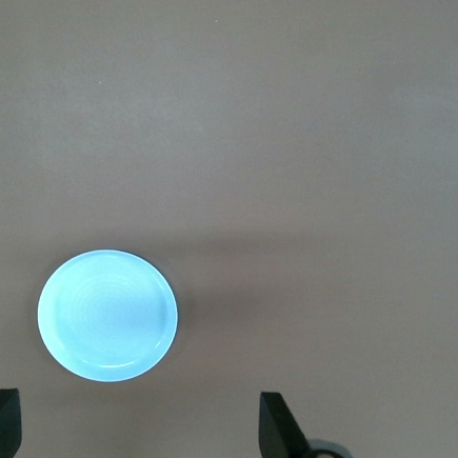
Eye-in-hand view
* **TCP lateral offset to the plate @ (106, 305):** Left by 0.07 metres
